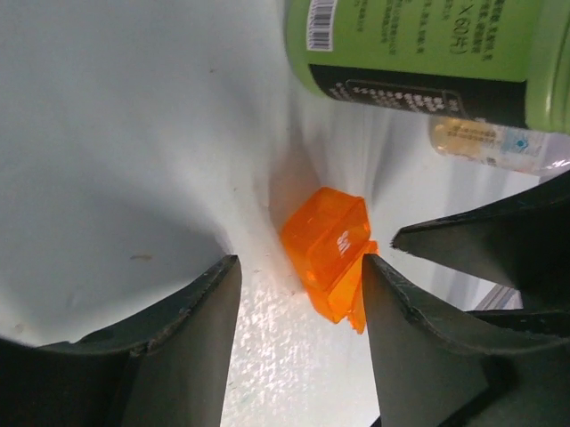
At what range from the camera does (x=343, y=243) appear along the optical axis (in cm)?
16.2

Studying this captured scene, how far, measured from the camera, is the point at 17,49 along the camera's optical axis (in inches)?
3.45

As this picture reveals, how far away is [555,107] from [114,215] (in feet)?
0.40

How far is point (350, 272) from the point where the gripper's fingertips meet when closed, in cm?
3.4

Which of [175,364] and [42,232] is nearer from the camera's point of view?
[175,364]

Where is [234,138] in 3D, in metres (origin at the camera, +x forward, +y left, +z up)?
(0.136, 0.018, 0.027)

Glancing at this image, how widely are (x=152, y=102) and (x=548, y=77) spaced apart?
103mm

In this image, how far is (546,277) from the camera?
18.9 cm

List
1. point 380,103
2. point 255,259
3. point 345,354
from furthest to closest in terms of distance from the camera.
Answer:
1. point 345,354
2. point 255,259
3. point 380,103

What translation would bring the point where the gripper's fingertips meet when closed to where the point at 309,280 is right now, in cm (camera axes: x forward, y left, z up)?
(1.7, -0.5, -1.0)

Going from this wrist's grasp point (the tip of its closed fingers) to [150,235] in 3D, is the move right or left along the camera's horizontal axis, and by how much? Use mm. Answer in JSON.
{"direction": "left", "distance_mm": 49}

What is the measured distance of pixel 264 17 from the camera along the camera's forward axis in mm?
130

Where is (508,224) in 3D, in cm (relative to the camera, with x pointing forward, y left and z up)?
(18.0, -10.8, -0.5)

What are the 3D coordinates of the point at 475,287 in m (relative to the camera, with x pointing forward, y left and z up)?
(0.444, -0.227, -0.089)

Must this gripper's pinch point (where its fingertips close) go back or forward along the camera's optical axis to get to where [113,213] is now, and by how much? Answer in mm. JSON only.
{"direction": "back", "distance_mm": 35}

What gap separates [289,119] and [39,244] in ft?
0.31

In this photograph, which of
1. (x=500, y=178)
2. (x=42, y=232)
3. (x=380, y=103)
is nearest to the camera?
(x=42, y=232)

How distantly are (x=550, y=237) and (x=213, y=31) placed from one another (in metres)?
0.18

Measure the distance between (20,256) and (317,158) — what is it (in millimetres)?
114

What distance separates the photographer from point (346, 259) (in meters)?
0.17

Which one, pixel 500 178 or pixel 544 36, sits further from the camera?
pixel 500 178

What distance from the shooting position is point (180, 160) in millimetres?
124

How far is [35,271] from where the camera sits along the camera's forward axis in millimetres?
104

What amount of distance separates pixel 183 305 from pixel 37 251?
1.71 inches

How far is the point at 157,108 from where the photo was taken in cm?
11.4

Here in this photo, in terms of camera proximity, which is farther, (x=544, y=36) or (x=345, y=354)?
(x=345, y=354)

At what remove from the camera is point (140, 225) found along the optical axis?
121 millimetres
